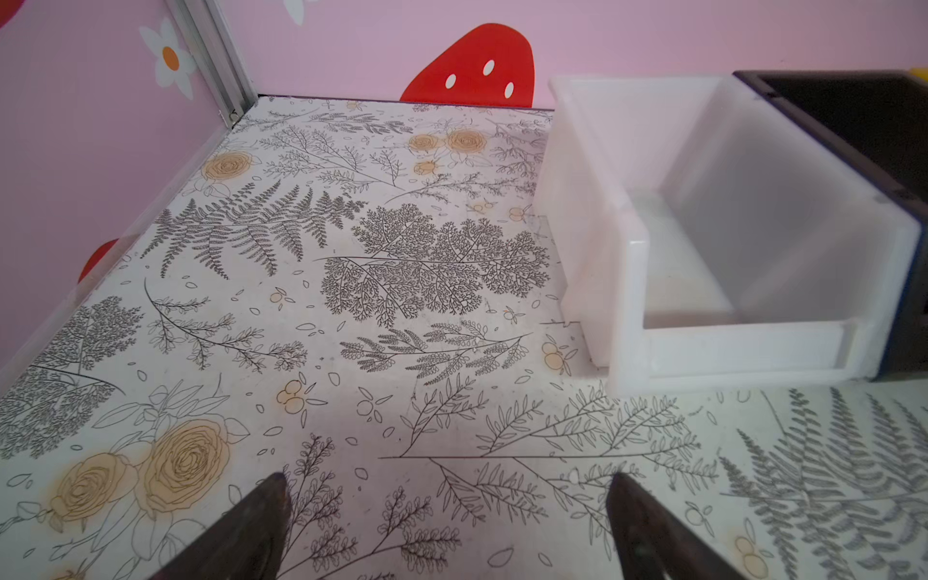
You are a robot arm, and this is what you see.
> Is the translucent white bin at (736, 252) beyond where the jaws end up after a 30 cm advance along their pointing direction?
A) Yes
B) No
B)
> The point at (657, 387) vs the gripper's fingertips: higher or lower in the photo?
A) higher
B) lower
A)
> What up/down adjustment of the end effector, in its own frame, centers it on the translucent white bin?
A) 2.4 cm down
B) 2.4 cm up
B)
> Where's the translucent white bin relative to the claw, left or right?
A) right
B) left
A)
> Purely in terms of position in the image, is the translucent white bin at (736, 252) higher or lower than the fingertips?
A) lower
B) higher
B)
